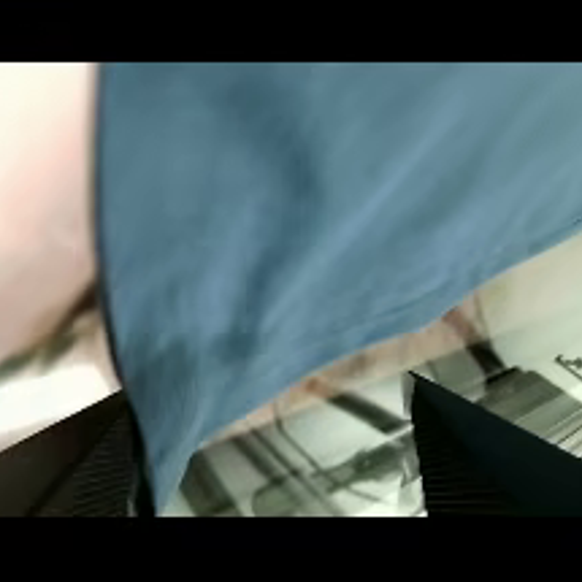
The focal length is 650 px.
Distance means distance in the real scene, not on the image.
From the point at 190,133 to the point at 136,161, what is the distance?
0.050ft

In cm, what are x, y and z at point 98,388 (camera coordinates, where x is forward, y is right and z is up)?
(19.5, -5.8, -3.0)

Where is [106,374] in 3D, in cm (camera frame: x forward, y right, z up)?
(19.5, -5.6, -2.5)

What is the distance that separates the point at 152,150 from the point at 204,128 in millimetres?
14

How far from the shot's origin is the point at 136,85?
147 millimetres

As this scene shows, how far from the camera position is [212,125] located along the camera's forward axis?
165 millimetres

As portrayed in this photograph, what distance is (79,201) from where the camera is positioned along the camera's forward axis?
159 millimetres

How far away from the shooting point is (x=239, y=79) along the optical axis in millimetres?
160

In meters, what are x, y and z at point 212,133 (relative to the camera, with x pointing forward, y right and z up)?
(0.166, -0.020, 0.040)

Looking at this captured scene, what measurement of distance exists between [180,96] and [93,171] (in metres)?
0.028

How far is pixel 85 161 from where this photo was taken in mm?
153

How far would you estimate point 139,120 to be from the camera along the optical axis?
15.3cm

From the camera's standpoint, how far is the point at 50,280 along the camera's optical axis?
16.6cm

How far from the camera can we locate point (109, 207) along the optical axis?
0.164 metres

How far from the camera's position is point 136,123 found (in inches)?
6.03
